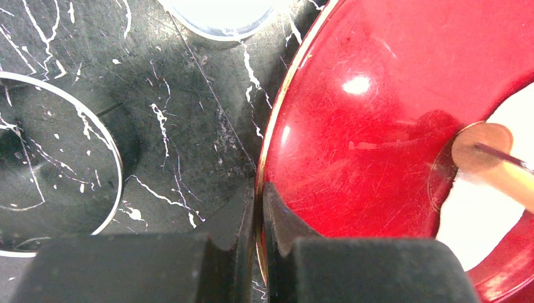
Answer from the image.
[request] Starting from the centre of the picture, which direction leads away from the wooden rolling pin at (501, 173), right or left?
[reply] left
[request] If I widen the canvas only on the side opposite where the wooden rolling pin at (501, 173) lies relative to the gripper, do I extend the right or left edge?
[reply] left
